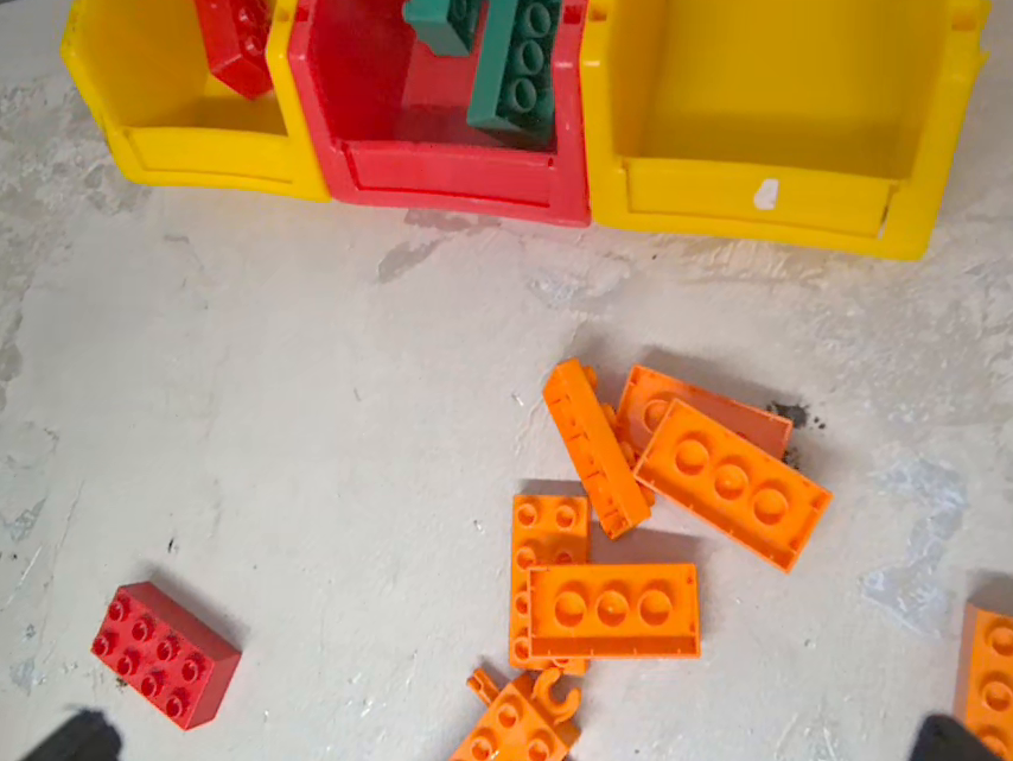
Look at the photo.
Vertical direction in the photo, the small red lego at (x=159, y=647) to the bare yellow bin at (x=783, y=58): up.
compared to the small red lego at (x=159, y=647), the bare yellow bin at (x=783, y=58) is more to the right in this shot.
